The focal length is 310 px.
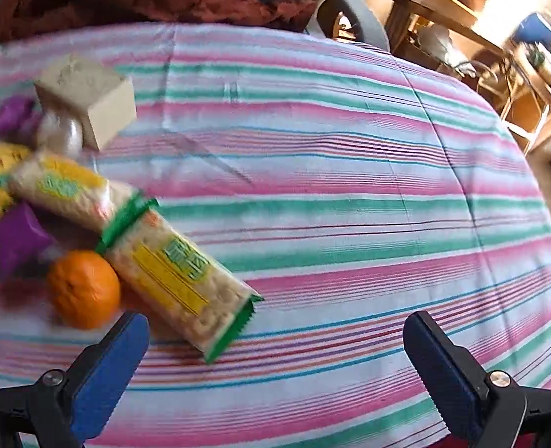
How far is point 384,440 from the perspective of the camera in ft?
0.574

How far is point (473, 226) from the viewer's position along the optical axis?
29.2 centimetres

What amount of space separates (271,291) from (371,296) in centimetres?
8.0

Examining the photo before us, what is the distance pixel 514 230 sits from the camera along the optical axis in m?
0.310

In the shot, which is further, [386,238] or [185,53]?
[185,53]

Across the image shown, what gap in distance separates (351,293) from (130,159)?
0.695 ft

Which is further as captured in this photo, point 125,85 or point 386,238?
point 386,238

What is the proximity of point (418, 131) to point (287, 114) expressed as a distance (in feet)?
0.558

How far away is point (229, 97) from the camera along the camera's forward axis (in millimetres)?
293

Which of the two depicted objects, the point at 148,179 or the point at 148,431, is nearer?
the point at 148,431

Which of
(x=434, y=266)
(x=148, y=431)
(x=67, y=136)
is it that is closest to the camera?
(x=148, y=431)

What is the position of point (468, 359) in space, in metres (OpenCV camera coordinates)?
(0.057, 0.040, 0.071)

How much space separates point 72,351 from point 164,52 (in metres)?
0.326

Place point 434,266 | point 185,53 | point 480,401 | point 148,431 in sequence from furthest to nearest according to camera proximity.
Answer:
point 185,53, point 434,266, point 148,431, point 480,401

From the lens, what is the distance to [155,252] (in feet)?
0.619

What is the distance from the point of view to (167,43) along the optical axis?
1.036 ft

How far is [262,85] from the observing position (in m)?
0.311

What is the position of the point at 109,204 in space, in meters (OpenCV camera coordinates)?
(-0.113, -0.013, 0.187)

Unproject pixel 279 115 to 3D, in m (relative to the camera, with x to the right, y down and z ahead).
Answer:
(0.004, -0.108, 0.293)

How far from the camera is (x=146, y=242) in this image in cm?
19.1

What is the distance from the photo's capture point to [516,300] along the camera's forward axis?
0.263 m

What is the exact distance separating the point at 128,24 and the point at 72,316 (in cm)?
42.2

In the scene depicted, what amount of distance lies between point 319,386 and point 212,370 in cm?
7.4
